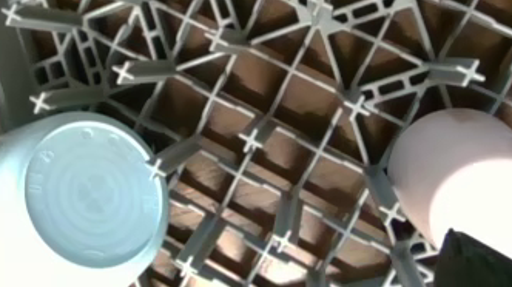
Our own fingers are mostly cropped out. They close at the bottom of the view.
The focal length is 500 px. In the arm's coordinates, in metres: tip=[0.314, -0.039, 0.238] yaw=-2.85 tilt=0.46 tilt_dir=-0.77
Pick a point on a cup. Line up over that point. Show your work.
Cup: at (477, 187)
Going straight down, the gripper lands at: (283, 135)
Offset right in the picture ≈ 0.088 m
Offset up in the picture ≈ -0.009 m
Picture right, in the arm's axes = (cos(yaw), sin(yaw)) = (cos(-2.85), sin(-2.85)) = (-0.958, -0.287)
Picture up, in the arm's axes = (-sin(yaw), cos(yaw)) = (0.287, -0.958)
Move = offset right × picture right + offset up × picture up = 0.088 × (-0.958, -0.287) + (-0.009) × (0.287, -0.958) = (-0.087, -0.017) m
New position = tip + move = (0.314, -0.039) + (-0.087, -0.017) = (0.227, -0.056) m
Length of the move = √((-0.087)² + (-0.017)²) = 0.089 m
Already lined up (within 0.02 m)? 0.089 ≥ 0.02, so no
